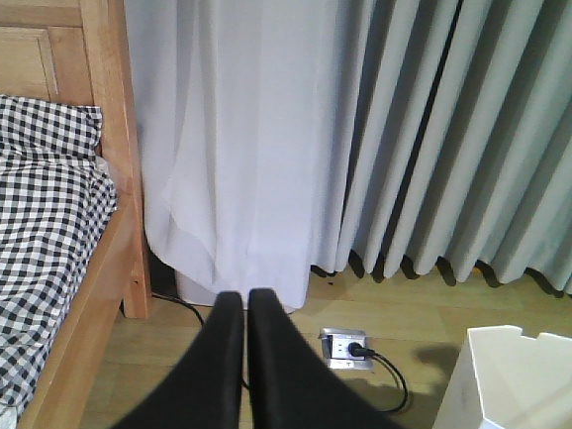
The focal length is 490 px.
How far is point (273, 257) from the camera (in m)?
1.227
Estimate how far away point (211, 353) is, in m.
0.087
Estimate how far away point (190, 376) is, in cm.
8.0
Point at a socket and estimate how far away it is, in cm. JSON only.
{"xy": [337, 340], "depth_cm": 126.0}
